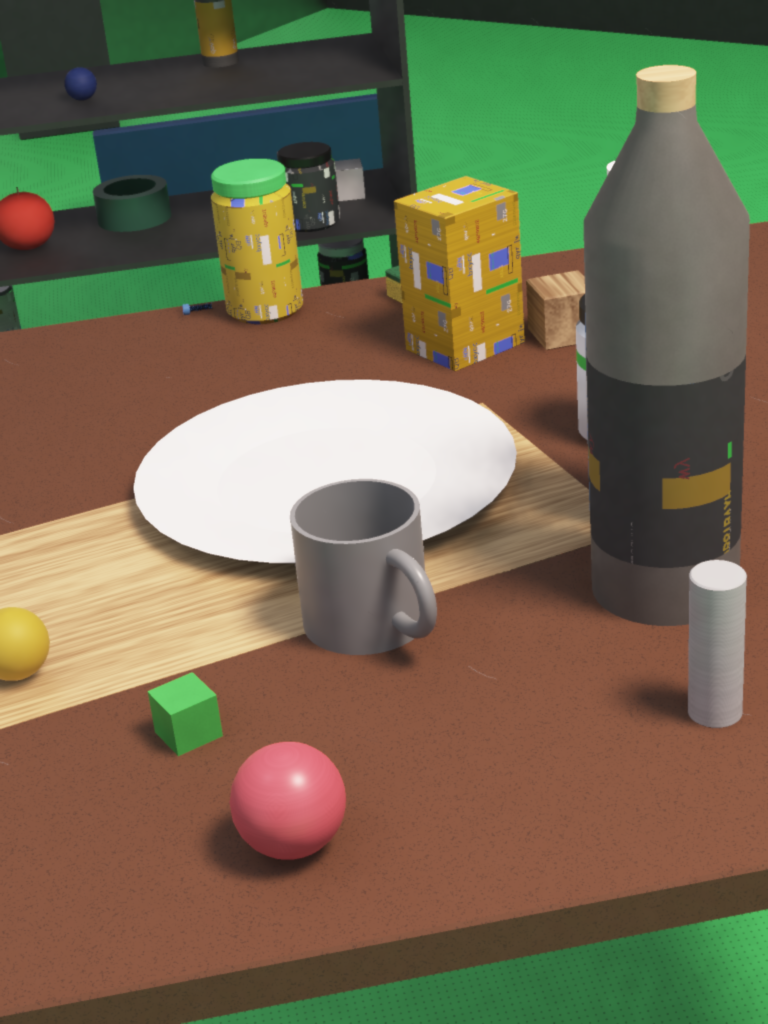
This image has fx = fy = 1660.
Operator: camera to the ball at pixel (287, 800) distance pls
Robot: around 78.6 centimeters
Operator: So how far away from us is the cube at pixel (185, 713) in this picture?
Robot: around 89.0 centimeters
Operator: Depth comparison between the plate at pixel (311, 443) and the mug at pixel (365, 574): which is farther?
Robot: the plate
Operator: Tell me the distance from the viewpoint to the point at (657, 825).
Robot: around 81.8 centimeters
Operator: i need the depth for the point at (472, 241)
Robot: around 125.8 centimeters
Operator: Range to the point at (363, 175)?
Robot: around 250.1 centimeters
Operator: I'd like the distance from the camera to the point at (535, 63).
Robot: around 453.2 centimeters
